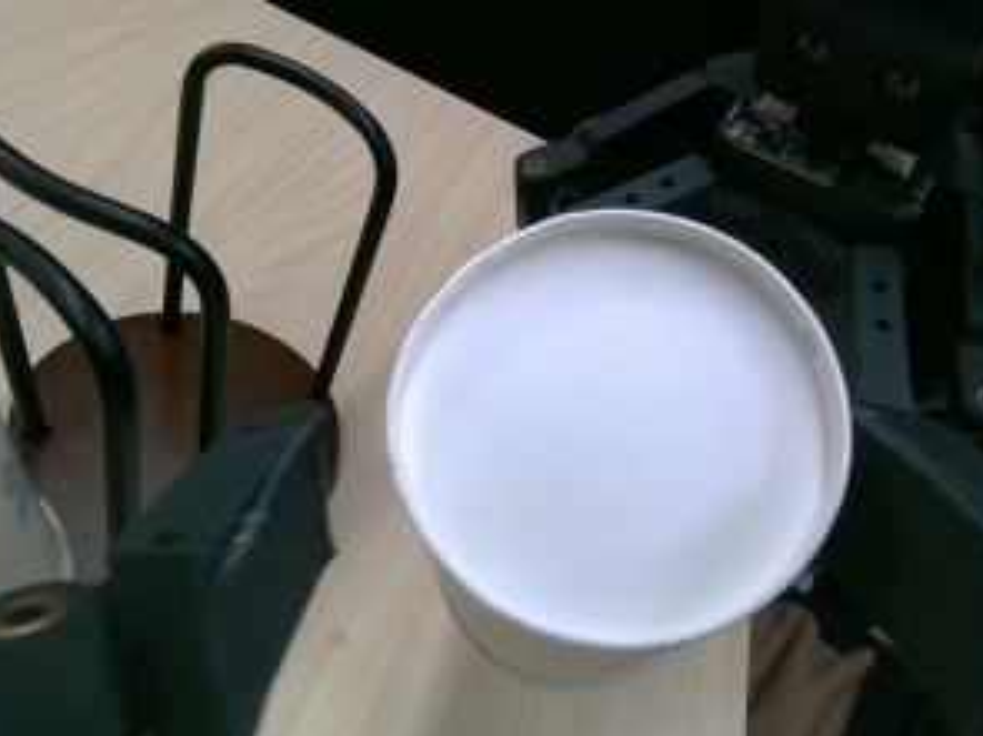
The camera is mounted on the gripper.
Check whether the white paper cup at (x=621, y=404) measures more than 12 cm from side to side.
No

